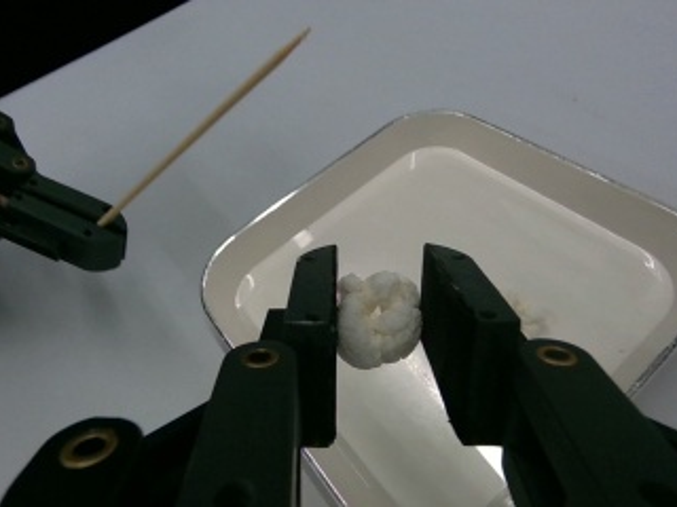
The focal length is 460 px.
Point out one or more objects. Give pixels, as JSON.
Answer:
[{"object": "skewer", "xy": [214, 117]}]

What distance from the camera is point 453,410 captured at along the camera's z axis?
8.3cm

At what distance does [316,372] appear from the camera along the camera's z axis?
75 millimetres

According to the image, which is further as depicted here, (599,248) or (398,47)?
(398,47)

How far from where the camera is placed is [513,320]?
7.1cm

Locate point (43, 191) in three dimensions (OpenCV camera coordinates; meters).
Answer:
(-0.105, -0.022, 0.164)

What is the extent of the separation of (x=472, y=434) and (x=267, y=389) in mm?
38

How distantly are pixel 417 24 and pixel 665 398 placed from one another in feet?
0.917

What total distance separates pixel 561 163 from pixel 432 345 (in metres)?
0.129

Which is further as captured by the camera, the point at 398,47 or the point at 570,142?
the point at 398,47

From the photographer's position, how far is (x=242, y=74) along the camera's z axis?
1.112 ft

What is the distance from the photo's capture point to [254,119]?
29.7 centimetres

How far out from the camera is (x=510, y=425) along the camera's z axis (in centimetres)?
7.1

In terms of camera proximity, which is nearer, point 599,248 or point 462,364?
point 462,364

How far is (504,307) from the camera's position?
0.076 meters

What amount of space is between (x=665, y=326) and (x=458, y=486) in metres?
0.084

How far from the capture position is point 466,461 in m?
0.141

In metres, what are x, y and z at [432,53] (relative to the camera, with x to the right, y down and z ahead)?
(0.061, -0.129, 0.295)
